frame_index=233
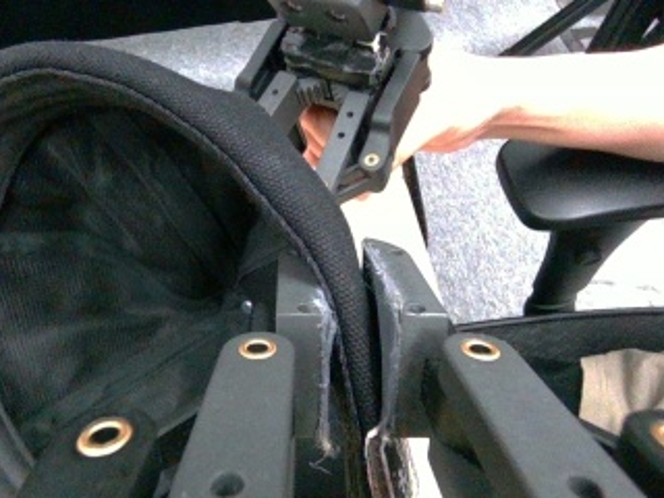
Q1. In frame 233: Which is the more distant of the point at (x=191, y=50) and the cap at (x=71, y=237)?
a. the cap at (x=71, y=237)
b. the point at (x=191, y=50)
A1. b

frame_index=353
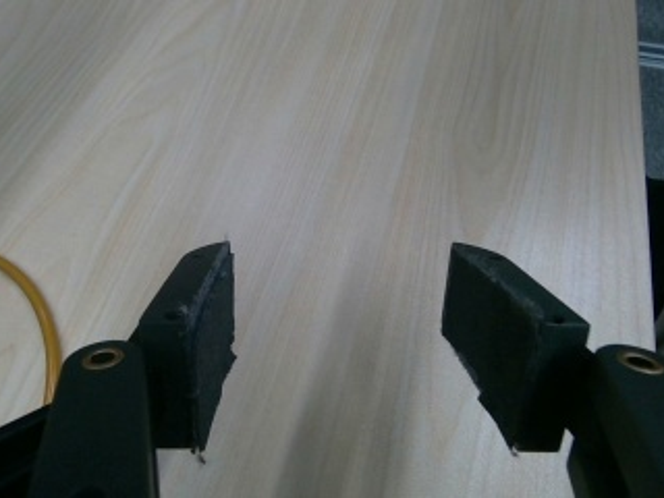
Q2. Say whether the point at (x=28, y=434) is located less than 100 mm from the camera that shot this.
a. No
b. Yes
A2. b

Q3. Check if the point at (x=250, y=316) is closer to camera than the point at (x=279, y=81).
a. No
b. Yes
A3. b

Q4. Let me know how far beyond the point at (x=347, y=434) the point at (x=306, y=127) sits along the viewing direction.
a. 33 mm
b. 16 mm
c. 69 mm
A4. c

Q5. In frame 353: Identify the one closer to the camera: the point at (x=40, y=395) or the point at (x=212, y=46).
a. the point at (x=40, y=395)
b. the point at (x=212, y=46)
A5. a

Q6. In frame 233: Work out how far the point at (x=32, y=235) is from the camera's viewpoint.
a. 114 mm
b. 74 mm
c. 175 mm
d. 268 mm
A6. c

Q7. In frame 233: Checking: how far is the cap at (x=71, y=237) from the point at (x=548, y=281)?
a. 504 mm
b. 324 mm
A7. a

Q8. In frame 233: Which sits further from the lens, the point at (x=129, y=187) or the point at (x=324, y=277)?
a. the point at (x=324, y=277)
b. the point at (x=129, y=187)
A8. b

